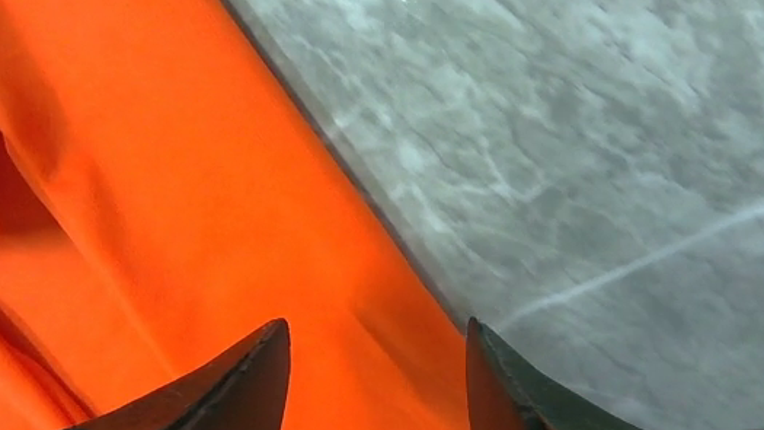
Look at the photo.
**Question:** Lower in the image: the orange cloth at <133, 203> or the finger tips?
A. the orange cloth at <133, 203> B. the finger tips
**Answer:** B.

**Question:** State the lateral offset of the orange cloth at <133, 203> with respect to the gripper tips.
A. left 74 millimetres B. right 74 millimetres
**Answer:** A.

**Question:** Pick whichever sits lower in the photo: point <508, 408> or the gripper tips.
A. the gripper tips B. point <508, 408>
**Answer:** B.

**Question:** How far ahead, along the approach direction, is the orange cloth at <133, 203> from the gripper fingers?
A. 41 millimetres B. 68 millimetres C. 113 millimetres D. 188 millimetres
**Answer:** A.

